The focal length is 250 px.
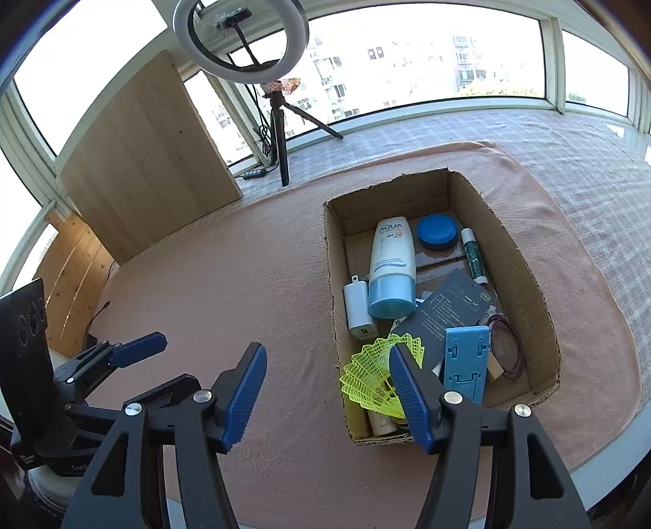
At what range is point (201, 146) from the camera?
0.423m

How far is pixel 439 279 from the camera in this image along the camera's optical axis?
252mm

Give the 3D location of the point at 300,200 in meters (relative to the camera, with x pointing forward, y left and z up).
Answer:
(0.423, 0.046, 0.145)

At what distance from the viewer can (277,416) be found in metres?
0.234

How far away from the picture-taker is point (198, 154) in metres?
0.435

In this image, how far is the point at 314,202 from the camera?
0.405 metres

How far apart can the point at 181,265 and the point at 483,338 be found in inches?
20.51

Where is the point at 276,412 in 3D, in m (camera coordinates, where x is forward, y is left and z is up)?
(0.237, 0.054, -0.136)

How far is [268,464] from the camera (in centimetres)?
20.6

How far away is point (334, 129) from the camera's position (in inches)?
20.93

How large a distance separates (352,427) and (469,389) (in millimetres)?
98

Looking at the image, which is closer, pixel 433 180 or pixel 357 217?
pixel 433 180

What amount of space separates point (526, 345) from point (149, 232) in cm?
80.4

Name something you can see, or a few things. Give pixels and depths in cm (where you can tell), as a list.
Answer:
- open cardboard box (331, 261): 24.4 cm
- dark card (448, 311): 19.9 cm
- wooden board (142, 155): 41.2 cm
- blue round lid (438, 231): 26.3 cm
- blue stand (463, 358): 16.8 cm
- cord (508, 345)

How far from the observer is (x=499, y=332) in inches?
7.61

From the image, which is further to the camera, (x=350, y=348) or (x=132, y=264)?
(x=132, y=264)

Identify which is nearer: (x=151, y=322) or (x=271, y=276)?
(x=271, y=276)

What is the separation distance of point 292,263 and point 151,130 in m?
0.459
